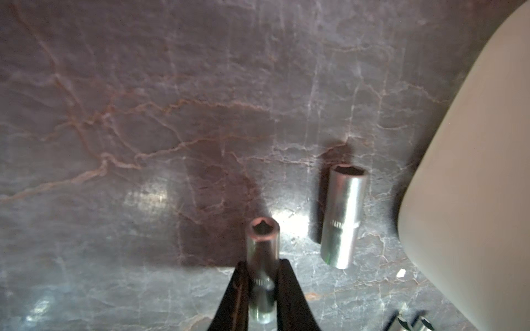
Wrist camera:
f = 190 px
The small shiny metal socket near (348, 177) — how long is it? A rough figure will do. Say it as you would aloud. Five centimetres.
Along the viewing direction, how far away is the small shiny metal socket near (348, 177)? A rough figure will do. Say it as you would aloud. Eight centimetres.
